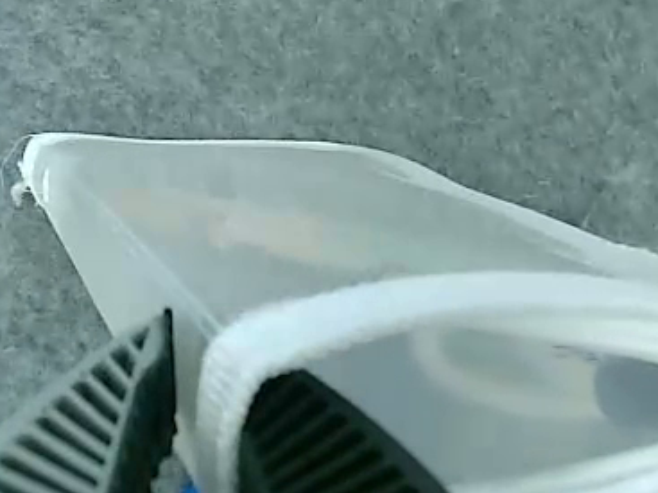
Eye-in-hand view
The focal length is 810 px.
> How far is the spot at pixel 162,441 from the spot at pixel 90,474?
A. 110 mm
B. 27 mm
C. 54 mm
B
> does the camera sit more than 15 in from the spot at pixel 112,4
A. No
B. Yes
A
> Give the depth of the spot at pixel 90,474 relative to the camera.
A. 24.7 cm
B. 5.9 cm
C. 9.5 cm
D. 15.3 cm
C
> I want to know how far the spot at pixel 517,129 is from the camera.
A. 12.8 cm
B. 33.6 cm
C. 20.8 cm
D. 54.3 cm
B
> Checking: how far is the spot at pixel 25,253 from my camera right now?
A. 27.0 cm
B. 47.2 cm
A
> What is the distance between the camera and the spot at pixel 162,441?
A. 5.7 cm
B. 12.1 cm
B
